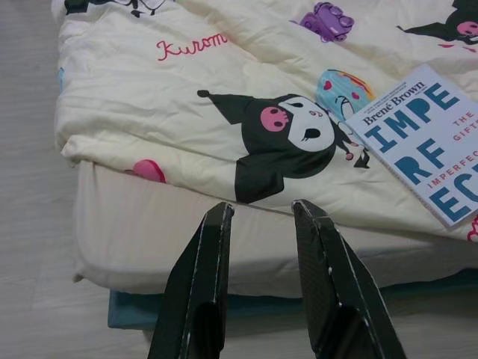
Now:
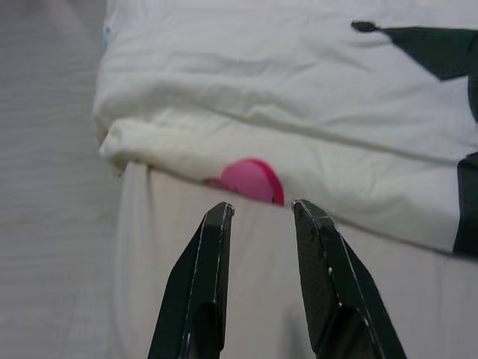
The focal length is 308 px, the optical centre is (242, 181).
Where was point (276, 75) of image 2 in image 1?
[160, 117]
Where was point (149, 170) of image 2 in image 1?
[94, 165]
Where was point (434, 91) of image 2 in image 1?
[228, 129]
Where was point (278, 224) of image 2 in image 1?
[162, 191]
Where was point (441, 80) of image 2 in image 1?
[231, 124]
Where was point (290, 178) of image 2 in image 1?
[166, 169]
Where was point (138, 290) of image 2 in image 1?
[90, 226]
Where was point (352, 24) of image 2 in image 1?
[198, 91]
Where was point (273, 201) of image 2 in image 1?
[160, 181]
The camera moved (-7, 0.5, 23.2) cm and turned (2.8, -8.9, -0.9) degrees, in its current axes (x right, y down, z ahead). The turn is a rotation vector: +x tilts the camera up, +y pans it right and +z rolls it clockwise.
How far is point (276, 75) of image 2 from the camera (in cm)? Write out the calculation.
Same point in image 1: (160, 117)
Lens distortion: small
Corrected for the turn = (160, 117) rotated by (-2.8, 8.9, 0.9) degrees = (211, 133)
Shift in x = 211 − 276 = -65 px
Pixels from centre = 211 − 242 = -31 px
Depth = (focal length × move right − pixels from centre × move ahead) / shift = (308 × (-7) − (-31) × 23.2) / (-65) = (-2156 − (-719.2)) / (-65) = -1436.8 / (-65) = 22.1 cm
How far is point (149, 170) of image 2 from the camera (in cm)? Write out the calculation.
Same point in image 1: (94, 165)
Lens distortion: small
Corrected for the turn = (94, 165) rotated by (-2.8, 8.9, 0.9) degrees = (150, 179)
Shift in y = 179 − 170 = 9 px, too small to triangulate
Estimated depth ≈ 25.1 cm
